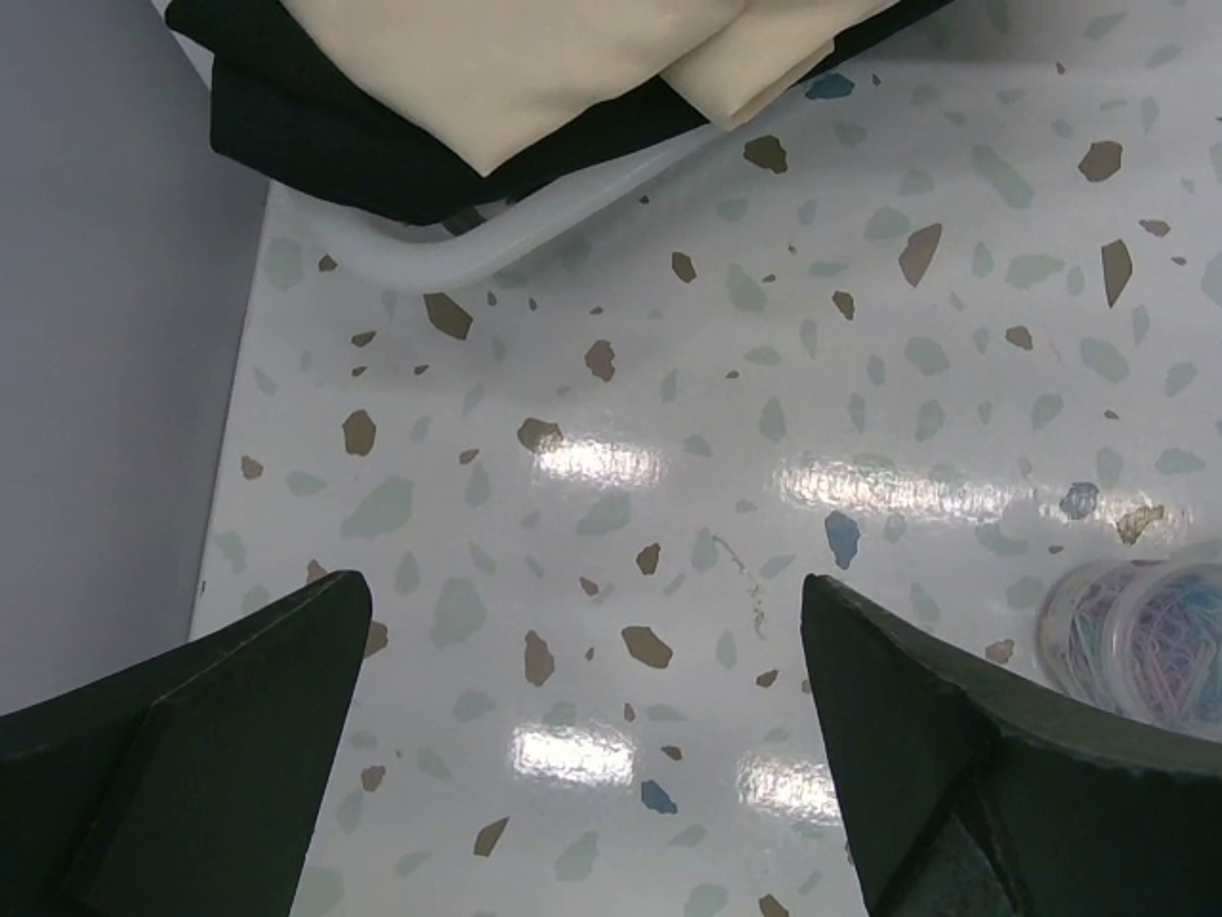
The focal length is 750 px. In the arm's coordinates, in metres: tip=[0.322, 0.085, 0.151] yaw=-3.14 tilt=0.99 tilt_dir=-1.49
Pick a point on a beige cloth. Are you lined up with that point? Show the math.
Beige cloth: at (489, 75)
Where the gripper would land, going straight down: (640, 578)
Gap right in the picture ≈ -0.024 m
Gap up in the picture ≈ 0.116 m
Picture right, in the arm's axes = (cos(yaw), sin(yaw)) = (cos(-3.14), sin(-3.14)) = (-1.000, -0.002)
Picture up, in the arm's axes = (-sin(yaw), cos(yaw)) = (0.002, -1.000)
Move = gap right · picture right + gap up · picture up = -0.024 · (-1.000, -0.002) + 0.116 · (0.002, -1.000) = (0.024, -0.116) m
Target = tip + move = (0.322, 0.085) + (0.024, -0.116) = (0.346, -0.031) m
Distance to move = √(0.024² + (-0.116)²) = 0.118 m
Lined up (within 0.02 m)? 0.118 ≥ 0.02, so no
